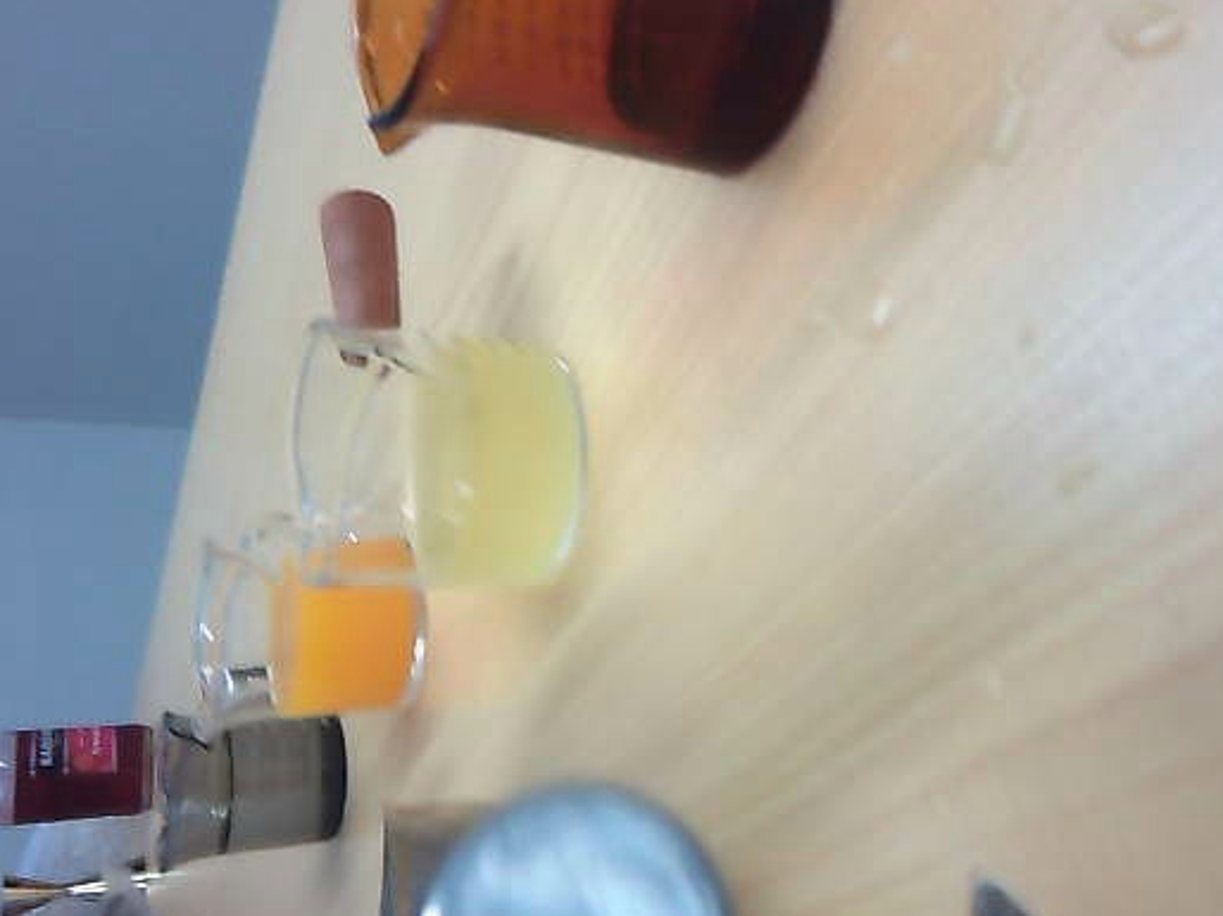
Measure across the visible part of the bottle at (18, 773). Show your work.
True size ≈ 8.9 cm
Opposite edges: (15, 731), (22, 823)
Apparent size = sqrt((22 - 15)^2 + (823 - 731)^2) = 92 px
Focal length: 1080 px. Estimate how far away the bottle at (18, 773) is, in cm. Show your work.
Depth = focal length * true size / apparent size = 1080 * 8.9 / 92 = 104.5 cm
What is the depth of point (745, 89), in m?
0.17
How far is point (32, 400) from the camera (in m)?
2.44
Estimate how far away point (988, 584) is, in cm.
13.9
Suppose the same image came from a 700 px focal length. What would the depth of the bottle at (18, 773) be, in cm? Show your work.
Depth = focal length * true size / apparent size = 700 * 8.9 / 92 = 67.7 cm
